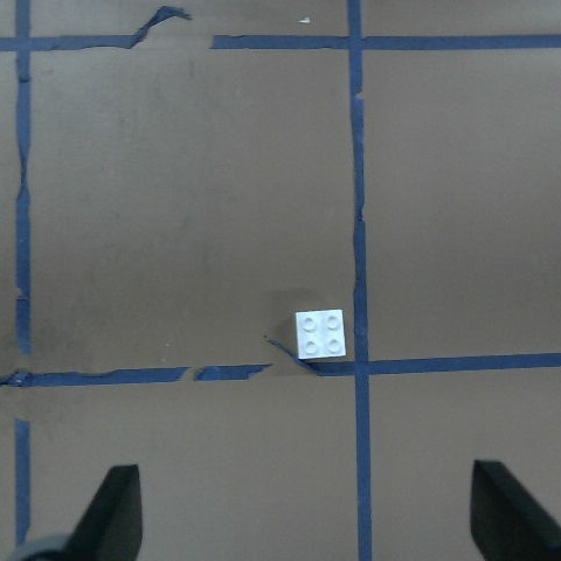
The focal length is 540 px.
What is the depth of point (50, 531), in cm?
37.3
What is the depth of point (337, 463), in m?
0.384
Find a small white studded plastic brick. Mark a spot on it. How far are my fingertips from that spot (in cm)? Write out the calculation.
Where the fingertips would meet: pixel (303, 476), depth ~ 16.0 cm
Small white studded plastic brick: pixel (319, 327), depth ~ 36.5 cm
Ahead = object depth - fingertip depth = 36.5 - 16.0 = 20.5 cm
Right of the fingertips ~ 2.6 cm
Down from the fingertips ~ -2.6 cm
Straight-line distance = sqrt(ahead**2 + right**2 + down**2) = sqrt(20.5**2 + 2.6**2 + (-2.6)**2) = 20.8 cm
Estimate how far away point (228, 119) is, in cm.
39.0
